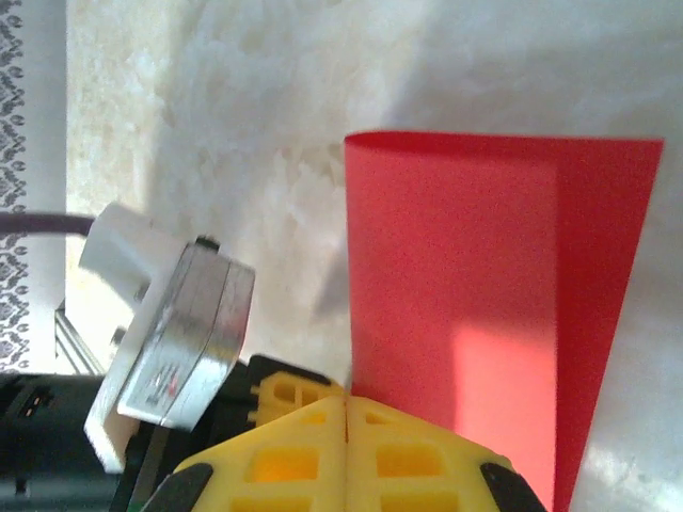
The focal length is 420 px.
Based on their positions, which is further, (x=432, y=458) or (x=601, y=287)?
(x=601, y=287)

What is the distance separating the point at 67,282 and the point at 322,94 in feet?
1.753

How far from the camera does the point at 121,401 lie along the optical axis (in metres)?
0.117

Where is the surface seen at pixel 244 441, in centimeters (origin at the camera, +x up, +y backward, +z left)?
(-3.1, -7.1, 1.6)

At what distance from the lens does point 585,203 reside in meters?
0.111

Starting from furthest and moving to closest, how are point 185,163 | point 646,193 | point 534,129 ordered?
point 185,163 > point 534,129 > point 646,193

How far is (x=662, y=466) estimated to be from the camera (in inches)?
4.67

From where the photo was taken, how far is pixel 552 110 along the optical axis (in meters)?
0.133

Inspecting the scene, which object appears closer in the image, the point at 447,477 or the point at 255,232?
the point at 447,477

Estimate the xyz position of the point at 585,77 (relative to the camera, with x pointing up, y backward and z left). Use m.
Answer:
(0.056, -0.126, -0.074)

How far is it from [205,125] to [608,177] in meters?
0.250

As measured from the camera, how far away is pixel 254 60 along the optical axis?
0.243 m

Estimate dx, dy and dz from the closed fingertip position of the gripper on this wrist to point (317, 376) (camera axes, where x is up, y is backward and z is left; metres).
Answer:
(-0.018, -0.101, 0.012)

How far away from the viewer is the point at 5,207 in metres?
0.559

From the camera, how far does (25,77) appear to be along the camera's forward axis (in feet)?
1.769

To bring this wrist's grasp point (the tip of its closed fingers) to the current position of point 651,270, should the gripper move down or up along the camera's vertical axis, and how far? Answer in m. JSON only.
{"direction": "up", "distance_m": 0.033}

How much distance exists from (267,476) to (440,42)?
0.515 ft

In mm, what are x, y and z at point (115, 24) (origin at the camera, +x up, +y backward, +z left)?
(224, -393, 214)

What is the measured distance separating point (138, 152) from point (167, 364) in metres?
0.320

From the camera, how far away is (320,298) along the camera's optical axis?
0.708 ft

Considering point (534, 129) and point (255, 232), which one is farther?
point (255, 232)

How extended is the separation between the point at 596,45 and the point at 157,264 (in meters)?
0.146

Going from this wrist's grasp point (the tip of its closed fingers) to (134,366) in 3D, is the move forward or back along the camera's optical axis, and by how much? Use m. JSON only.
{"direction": "forward", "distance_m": 0.018}

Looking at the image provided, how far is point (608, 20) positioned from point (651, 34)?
0.012 m

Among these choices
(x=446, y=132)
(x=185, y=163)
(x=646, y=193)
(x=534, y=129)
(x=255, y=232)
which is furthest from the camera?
(x=185, y=163)

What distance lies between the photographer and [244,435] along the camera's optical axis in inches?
2.88

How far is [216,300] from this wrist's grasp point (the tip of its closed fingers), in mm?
51
